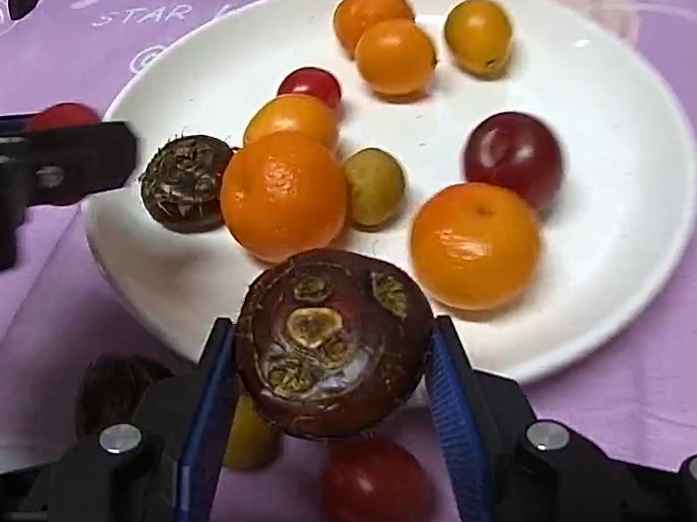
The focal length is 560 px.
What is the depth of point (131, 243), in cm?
20.0
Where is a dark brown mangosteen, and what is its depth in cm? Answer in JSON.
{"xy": [331, 339], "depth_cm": 10.6}
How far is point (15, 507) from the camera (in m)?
0.06
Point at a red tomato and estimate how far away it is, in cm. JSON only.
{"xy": [376, 485], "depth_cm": 12.6}
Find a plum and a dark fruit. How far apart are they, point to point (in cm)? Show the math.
Plum: at (513, 157), depth: about 18.4 cm
Dark fruit: at (187, 182), depth: about 21.2 cm
Offset in the image plane: about 12.0 cm
Depth offset = 21.2 - 18.4 = 2.8 cm
Straight-line distance = sqrt(offset in the image plane^2 + depth offset^2) = sqrt(12.0^2 + 2.8^2) = 12.3 cm
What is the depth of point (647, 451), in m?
0.14
